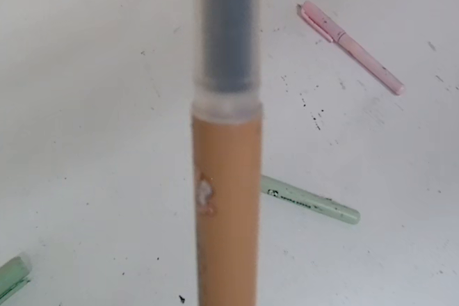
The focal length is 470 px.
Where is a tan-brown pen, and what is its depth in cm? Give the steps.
Pixel: (212, 122)
Endpoints: (192, 132), (261, 132)
Size in pixels = 261 - 192 = 69 px
Real size: about 1.1 cm
Depth = focal length * real size / size in pixels = 470 * 1.1 / 69 = 7.5 cm
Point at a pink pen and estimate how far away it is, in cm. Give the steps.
Pixel: (309, 12)
Endpoints: (301, 5), (400, 93)
Size in pixels = sqrt((400 - 301)^2 + (93 - 5)^2) = 132 px
Real size: about 13.5 cm
Depth = focal length * real size / size in pixels = 470 * 13.5 / 132 = 48.1 cm
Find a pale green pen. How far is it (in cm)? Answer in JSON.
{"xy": [277, 188], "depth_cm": 36.0}
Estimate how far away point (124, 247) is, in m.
0.330
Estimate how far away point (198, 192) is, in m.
0.076
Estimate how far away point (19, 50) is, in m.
0.443
